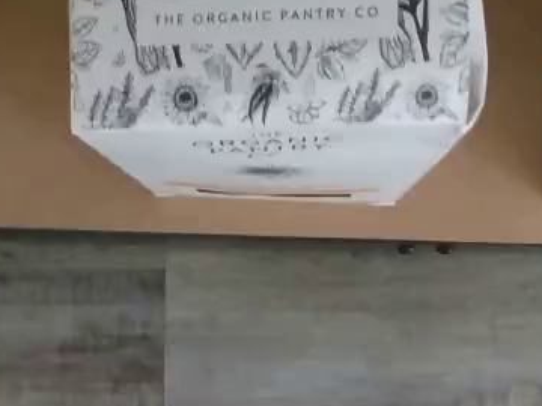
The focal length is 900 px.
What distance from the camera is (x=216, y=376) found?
20.24 inches

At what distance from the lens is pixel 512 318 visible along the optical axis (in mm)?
514

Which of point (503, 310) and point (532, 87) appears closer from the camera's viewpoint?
point (532, 87)

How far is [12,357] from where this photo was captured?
0.52 meters

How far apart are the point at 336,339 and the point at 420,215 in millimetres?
102

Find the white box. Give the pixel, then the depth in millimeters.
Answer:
[271, 45], 268 millimeters

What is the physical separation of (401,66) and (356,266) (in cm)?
26.5

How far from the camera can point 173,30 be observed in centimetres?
27.0

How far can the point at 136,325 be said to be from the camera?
51.9 cm

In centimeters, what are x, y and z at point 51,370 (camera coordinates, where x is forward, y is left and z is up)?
(51.6, 12.7, -9.7)

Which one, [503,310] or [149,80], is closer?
[149,80]

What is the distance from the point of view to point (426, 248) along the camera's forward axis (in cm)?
52.1

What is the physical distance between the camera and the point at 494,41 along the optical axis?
45.9cm

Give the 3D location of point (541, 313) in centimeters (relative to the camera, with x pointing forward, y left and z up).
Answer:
(51.4, -15.1, -6.2)

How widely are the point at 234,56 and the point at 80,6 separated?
0.159 ft

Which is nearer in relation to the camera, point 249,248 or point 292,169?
point 292,169

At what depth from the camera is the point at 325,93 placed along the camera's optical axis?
0.27 metres

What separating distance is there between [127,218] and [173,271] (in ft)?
0.26
